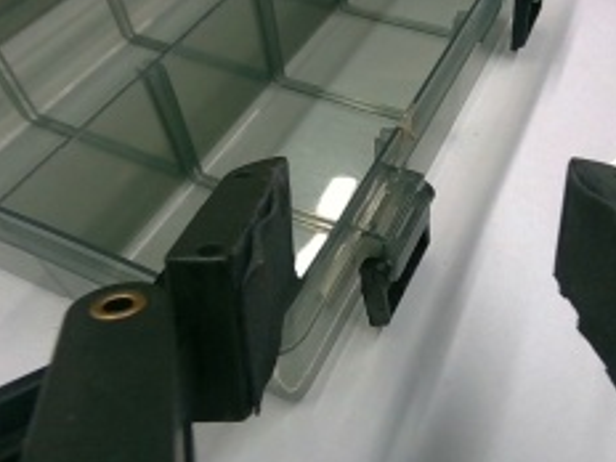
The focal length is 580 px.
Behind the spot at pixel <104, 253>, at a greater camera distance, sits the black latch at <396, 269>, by 22mm.
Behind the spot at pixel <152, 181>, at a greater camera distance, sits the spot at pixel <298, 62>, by 41mm.
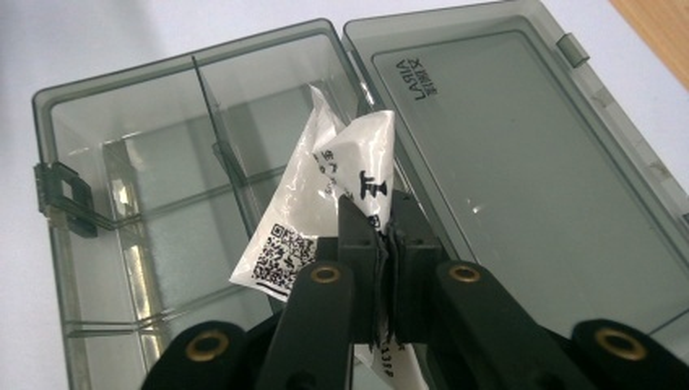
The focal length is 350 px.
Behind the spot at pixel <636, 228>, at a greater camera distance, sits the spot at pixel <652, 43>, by 69mm.
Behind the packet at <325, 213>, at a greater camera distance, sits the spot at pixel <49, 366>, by 45mm.
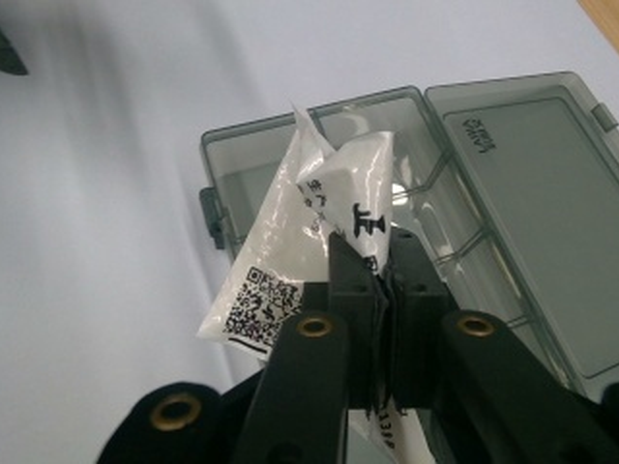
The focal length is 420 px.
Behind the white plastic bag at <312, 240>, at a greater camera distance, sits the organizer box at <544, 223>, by 162mm.
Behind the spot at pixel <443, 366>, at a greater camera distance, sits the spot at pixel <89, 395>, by 146mm.
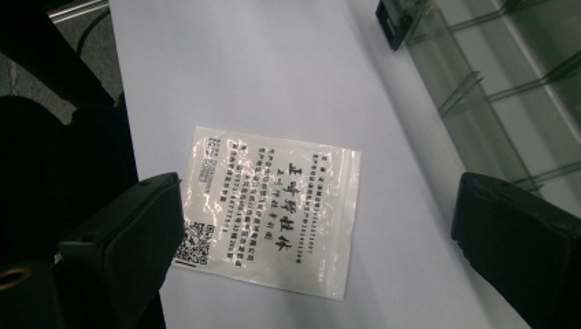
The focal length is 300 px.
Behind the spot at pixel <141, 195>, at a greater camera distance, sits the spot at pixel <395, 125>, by 92mm.
